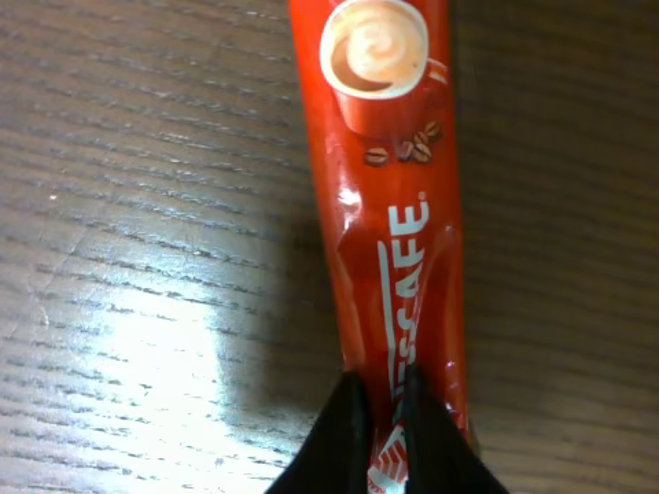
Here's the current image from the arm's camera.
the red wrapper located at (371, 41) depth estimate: 0.075 m
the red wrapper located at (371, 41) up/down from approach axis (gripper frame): 0.071 m up
